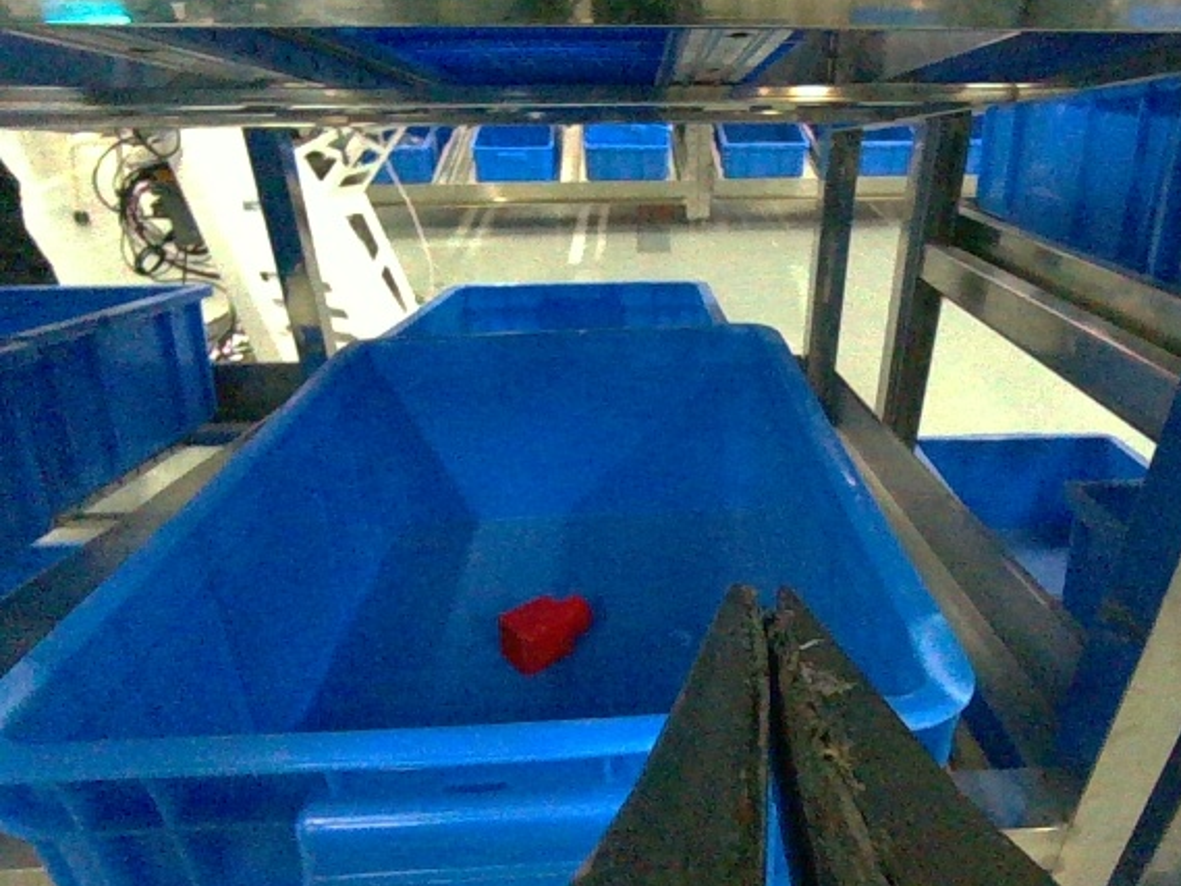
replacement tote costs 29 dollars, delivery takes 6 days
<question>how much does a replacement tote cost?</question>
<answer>29 dollars</answer>
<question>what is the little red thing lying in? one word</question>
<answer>bin</answer>
<question>What distance is there between the red block at (542, 631) and the blue box at (895, 629)?</question>
<answer>roughly 27.3 cm</answer>
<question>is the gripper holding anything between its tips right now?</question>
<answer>no, its tips are closed with nothing between them.</answer>
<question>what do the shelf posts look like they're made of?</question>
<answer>shiny metal</answer>
